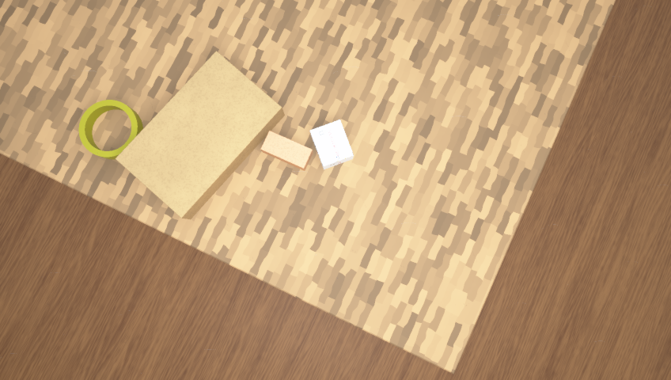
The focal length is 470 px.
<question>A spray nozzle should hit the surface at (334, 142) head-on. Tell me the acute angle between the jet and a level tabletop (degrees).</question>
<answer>90</answer>
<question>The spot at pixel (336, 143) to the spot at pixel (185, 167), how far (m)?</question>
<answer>0.240</answer>
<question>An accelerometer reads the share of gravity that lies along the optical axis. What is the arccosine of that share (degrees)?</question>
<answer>6</answer>
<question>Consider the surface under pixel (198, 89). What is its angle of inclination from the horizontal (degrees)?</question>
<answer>0</answer>
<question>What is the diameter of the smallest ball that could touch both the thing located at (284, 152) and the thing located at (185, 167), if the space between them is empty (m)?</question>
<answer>0.005</answer>
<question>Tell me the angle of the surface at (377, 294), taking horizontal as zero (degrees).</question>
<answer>0</answer>
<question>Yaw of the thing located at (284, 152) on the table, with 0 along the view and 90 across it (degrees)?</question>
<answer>71</answer>
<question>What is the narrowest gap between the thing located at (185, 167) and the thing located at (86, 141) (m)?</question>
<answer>0.008</answer>
